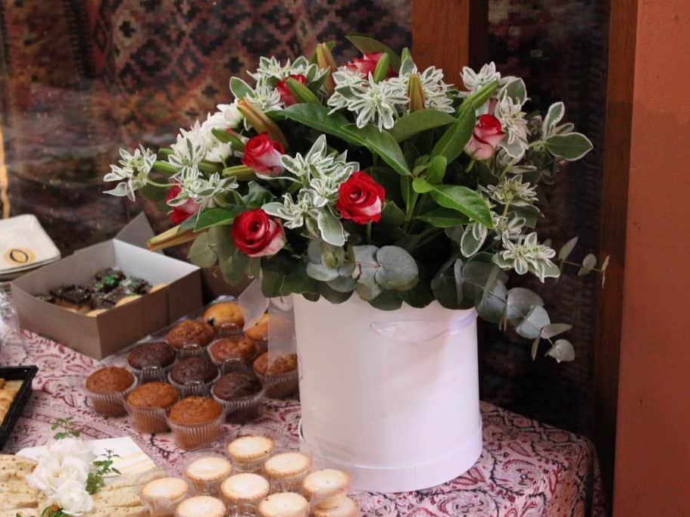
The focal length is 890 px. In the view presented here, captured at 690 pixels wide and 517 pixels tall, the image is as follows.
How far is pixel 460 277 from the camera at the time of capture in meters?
1.21

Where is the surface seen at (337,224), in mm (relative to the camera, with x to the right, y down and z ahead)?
(-10, -43, 1124)

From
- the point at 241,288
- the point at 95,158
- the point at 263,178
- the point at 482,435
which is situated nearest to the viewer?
the point at 263,178

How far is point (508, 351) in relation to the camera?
1701mm

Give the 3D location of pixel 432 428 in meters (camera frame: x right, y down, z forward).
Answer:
(0.13, 0.26, 1.36)

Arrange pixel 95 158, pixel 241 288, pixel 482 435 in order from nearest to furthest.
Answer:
pixel 482 435, pixel 241 288, pixel 95 158

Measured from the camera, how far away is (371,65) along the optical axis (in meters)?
1.28

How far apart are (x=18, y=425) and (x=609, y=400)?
1094mm

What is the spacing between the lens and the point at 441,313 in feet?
4.23

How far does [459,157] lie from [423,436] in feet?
1.40

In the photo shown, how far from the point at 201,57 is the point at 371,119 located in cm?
100

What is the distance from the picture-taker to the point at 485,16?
143cm

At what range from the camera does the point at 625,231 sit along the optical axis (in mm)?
1352

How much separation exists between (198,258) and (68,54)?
1391 mm

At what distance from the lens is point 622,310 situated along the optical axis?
1.37m

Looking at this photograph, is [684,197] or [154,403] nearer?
[684,197]

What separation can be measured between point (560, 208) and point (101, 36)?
1341 millimetres

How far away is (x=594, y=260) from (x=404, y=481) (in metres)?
0.45

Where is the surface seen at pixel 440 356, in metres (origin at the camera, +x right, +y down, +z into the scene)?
(0.14, 0.14, 1.33)

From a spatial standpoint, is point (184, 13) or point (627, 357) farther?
point (184, 13)

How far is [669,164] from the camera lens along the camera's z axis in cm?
124

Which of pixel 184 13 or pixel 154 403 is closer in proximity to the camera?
pixel 154 403

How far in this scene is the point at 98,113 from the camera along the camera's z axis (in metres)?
2.40
